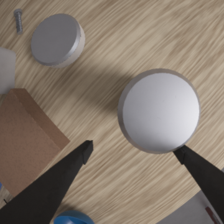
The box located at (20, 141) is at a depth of 20 cm.
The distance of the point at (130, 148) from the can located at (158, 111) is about 15 cm.
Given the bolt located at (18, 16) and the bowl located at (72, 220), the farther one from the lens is the bowl.
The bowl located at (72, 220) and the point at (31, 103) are 27 cm apart.
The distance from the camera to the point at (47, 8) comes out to 21 cm.
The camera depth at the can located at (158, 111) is 10 cm.
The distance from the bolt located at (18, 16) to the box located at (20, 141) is 23 cm.
